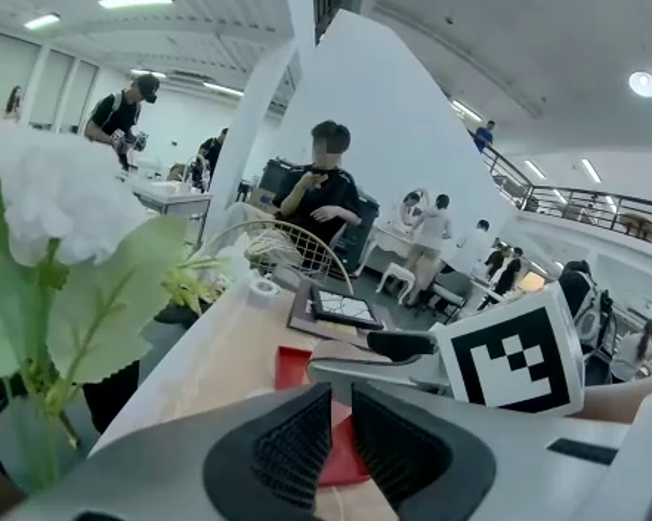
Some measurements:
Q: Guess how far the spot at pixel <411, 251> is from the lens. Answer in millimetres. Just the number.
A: 2885
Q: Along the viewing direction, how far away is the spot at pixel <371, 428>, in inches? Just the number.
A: 3.2
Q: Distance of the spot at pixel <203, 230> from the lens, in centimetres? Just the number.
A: 218.4
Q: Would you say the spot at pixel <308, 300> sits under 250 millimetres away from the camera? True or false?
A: false
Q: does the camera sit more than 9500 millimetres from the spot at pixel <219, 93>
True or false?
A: false
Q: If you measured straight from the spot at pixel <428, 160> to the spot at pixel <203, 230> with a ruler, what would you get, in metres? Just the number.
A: 3.047
